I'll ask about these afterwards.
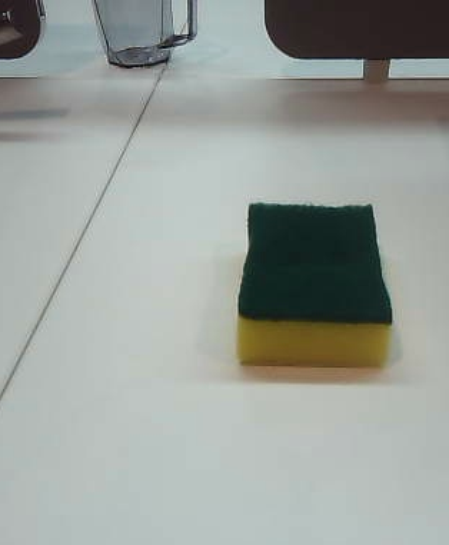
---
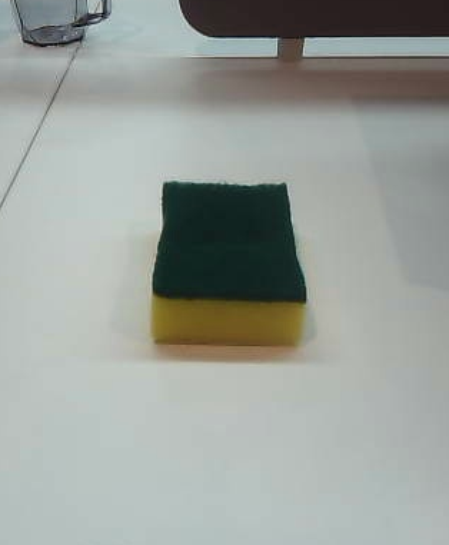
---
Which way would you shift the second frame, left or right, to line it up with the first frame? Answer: right
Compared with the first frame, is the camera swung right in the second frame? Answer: yes
